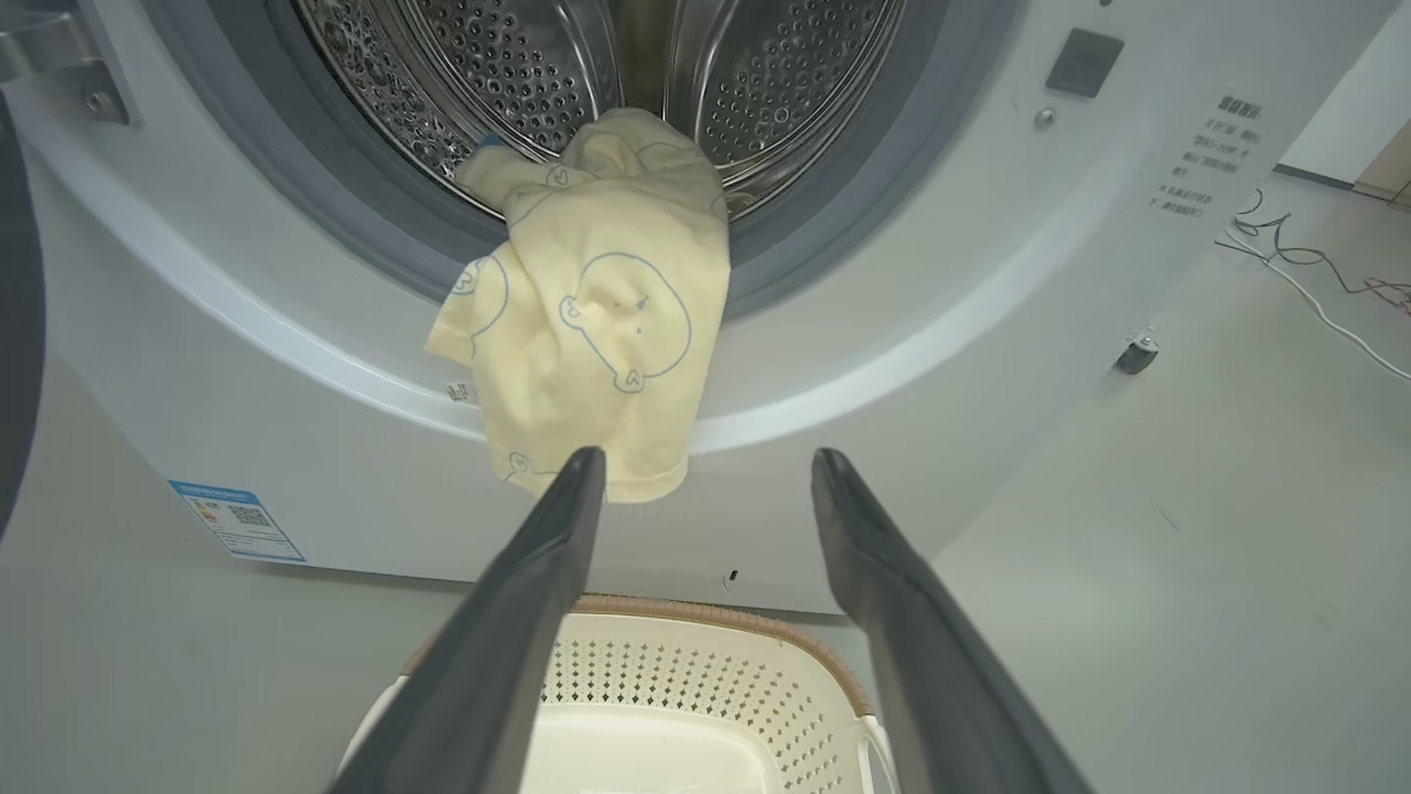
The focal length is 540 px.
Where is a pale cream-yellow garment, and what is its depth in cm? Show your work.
Location: (580, 315)
Edge pixels: (459, 279), (718, 325)
Apparent span = sqrt((718 - 459)^2 + (325 - 279)^2) = 263 px
Actual span: about 13.5 cm
Depth = focal length * actual span / apparent span = 540 * 13.5 / 263 = 27.7 cm
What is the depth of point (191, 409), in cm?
31.9
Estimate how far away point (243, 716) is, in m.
0.40
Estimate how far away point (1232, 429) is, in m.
0.87
